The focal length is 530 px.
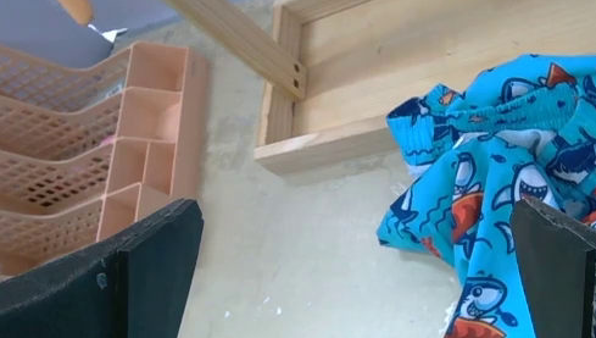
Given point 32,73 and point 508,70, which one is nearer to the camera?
point 508,70

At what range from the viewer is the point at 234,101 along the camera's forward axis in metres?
0.747

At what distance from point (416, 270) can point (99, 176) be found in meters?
0.504

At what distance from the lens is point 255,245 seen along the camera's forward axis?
622 mm

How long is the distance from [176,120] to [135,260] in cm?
67.3

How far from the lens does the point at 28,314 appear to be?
79 mm

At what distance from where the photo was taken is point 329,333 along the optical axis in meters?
0.523

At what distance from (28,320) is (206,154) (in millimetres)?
665

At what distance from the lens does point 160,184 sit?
0.703 metres

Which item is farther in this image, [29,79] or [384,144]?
[29,79]

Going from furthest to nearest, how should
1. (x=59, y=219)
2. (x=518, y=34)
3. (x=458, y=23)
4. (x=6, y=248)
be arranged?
(x=6, y=248) > (x=59, y=219) > (x=458, y=23) > (x=518, y=34)

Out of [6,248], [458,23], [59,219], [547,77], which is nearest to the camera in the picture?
[547,77]

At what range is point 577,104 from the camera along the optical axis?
392 millimetres

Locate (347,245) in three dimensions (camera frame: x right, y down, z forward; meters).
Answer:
(0.053, 0.079, 0.549)

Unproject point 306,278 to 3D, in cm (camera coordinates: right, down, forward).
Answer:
(1.1, 11.5, 56.4)

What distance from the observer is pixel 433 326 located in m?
0.465

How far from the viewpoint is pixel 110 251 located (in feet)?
0.350

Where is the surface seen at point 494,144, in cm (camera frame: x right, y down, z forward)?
(16.1, -2.0, 41.8)

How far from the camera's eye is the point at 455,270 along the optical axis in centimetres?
47.2

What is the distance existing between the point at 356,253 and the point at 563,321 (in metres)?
0.435

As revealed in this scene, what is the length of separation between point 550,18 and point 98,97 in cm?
65.3

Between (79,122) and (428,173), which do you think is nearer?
(428,173)

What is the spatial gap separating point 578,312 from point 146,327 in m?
0.090
